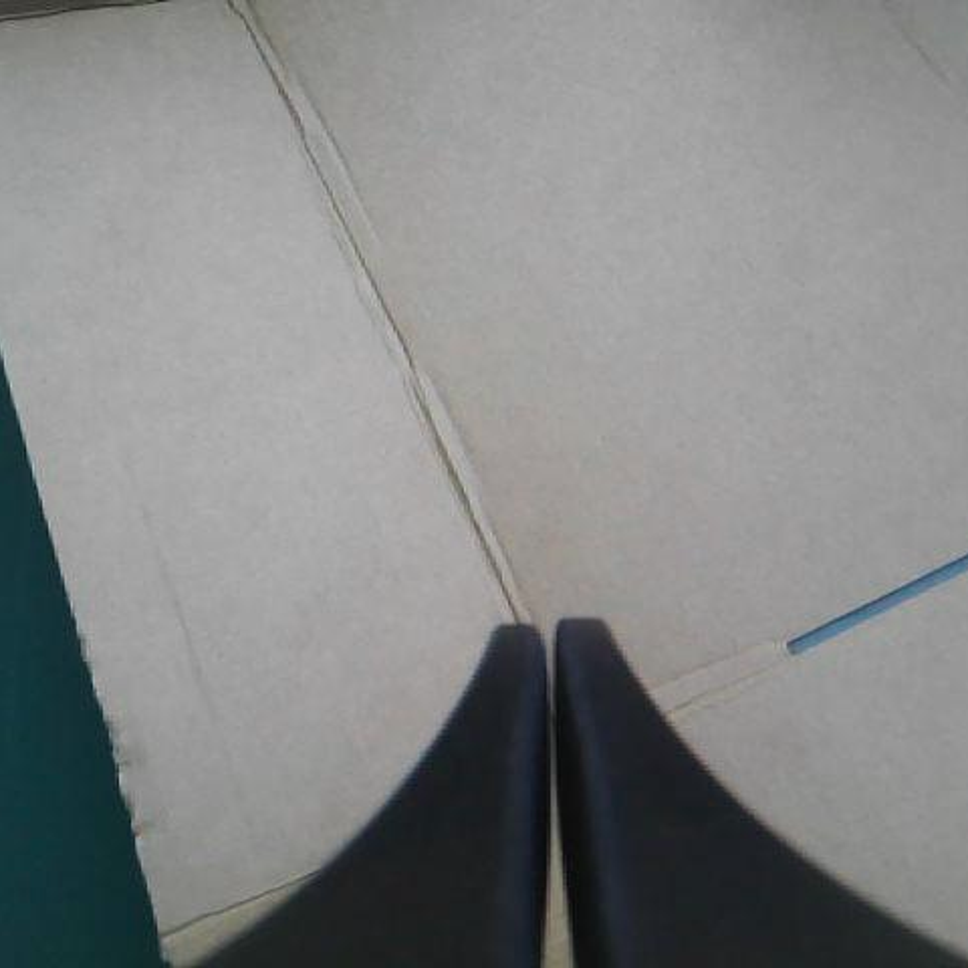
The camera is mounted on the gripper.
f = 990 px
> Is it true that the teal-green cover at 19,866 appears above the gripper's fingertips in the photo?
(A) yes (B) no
(B) no
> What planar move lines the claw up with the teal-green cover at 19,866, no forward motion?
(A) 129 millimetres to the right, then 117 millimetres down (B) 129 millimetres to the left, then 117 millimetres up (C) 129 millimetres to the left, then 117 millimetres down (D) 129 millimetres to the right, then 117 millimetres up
(C) 129 millimetres to the left, then 117 millimetres down
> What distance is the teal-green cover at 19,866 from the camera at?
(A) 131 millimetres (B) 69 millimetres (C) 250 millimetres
(C) 250 millimetres
